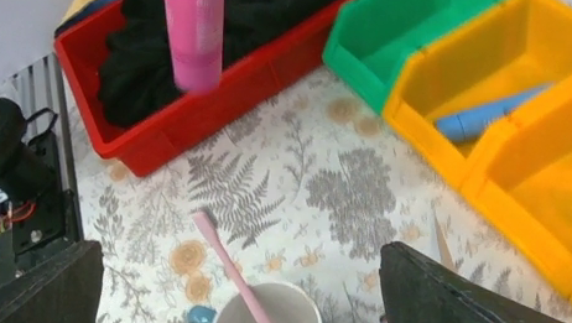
depth of the surface at (26, 58)
about 888 mm

For this image, determine the depth of the surface at (98, 115).
about 654 mm

Roughly how far is the surface at (26, 58) from the surface at (133, 211) in the actual scene?
about 442 mm

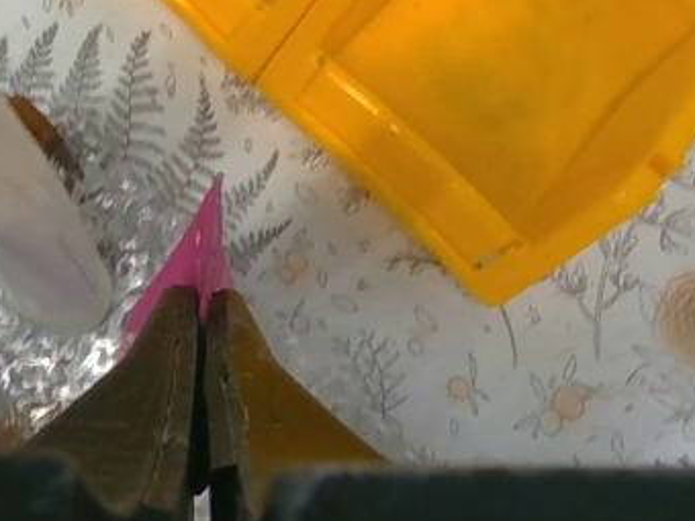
depth of the surface at (481, 442)
about 354 mm

For this image, determine the depth of the surface at (397, 62).
about 364 mm

Roughly how far is the surface at (397, 62) from the surface at (266, 227) in the actual scene?
about 87 mm

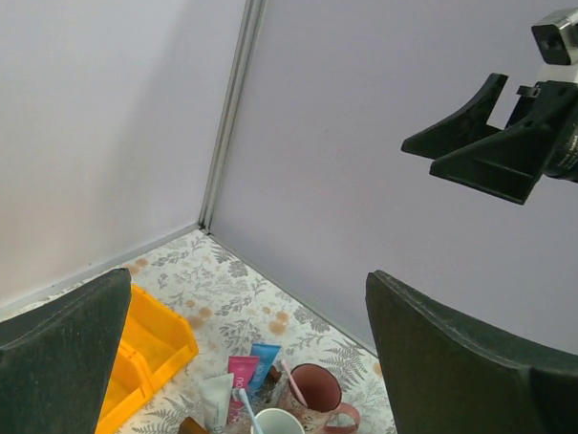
depth of the surface at (544, 38)
about 396 mm

For this image, determine the depth of the surface at (85, 87).
about 666 mm

Roughly how far is the surface at (85, 87) from the surface at (415, 104) in the actual scene?
about 600 mm

